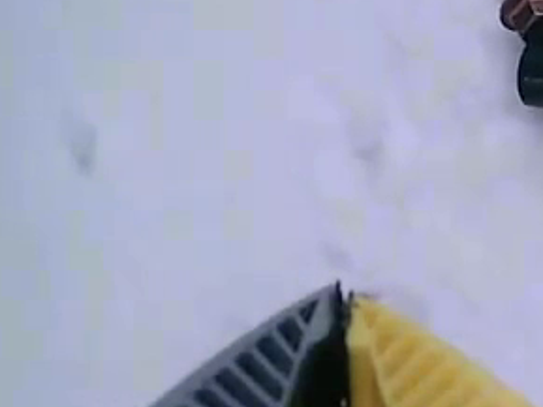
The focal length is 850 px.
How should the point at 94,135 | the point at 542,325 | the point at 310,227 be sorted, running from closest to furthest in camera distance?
the point at 542,325 → the point at 310,227 → the point at 94,135

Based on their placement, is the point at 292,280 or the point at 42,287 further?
the point at 42,287

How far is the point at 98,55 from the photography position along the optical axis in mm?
294

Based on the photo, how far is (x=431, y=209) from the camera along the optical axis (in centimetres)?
21.2

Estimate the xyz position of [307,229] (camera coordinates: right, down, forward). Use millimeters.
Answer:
(10, 7, 238)

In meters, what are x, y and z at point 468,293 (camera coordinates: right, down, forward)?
(0.047, 0.022, 0.202)

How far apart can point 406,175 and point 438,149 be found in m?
0.011

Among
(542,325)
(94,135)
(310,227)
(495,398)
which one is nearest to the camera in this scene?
(495,398)

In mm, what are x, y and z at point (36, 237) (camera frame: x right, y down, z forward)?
(-78, 11, 303)

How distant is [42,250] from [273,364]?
199mm

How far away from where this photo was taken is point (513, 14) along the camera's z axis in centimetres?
19.2

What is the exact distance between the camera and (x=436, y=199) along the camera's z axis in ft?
0.693

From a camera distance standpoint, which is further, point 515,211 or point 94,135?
point 94,135

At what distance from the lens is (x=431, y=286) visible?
210mm

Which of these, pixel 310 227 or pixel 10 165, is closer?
pixel 310 227

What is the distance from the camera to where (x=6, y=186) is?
31.5cm

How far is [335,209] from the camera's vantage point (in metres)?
0.233

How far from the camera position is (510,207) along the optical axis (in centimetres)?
19.8

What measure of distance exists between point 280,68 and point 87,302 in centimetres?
10.1

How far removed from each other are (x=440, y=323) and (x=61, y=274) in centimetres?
14.1

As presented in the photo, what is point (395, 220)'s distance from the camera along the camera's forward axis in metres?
0.219
